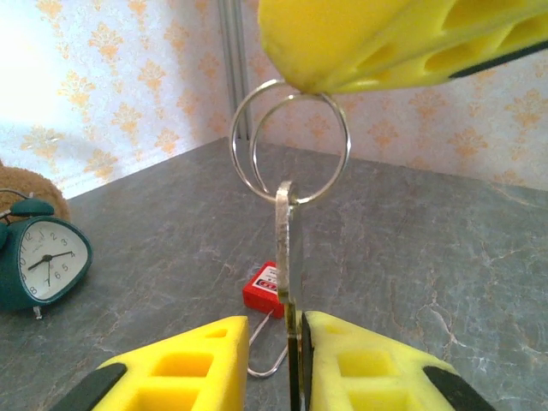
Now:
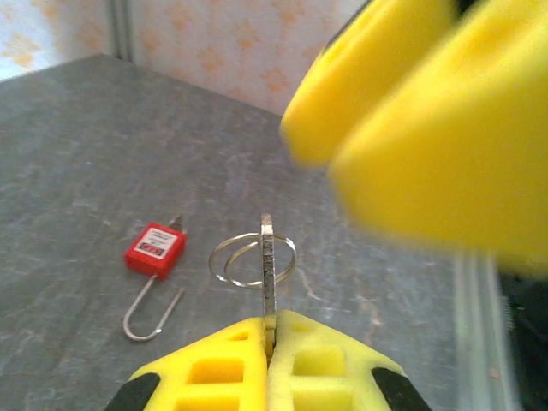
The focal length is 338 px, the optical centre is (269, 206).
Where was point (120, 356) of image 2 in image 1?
hidden
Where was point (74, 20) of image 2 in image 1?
[205, 114]
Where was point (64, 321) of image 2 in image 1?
hidden
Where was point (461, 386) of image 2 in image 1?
out of view
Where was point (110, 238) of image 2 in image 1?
[230, 279]
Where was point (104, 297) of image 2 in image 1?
hidden
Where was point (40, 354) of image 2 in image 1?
hidden
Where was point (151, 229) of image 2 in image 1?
[267, 268]
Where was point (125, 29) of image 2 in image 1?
[244, 114]
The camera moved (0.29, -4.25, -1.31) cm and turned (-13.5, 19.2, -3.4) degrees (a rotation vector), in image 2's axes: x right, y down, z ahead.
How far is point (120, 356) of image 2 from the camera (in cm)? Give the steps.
Match in image 1: hidden, so can't triangulate
Estimated depth ~ 25.1 cm
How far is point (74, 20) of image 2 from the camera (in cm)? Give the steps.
Match in image 1: (205, 114)
Lens distortion: small
Corrected for the turn = (205, 114) rotated by (13.5, -19.2, 3.4) degrees = (69, -9)
Shift in y = -9 - 20 = -29 px
Pixels from centre = -9 - 206 = -215 px
Depth = (focal length * move down - pixels from centre * move ahead) / shift = (338 * (-4.25) - (-215) * (-1.31)) / (-29) = (-1436.5 - 281.65) / (-29) = -1718.15 / (-29) = 59.2 cm
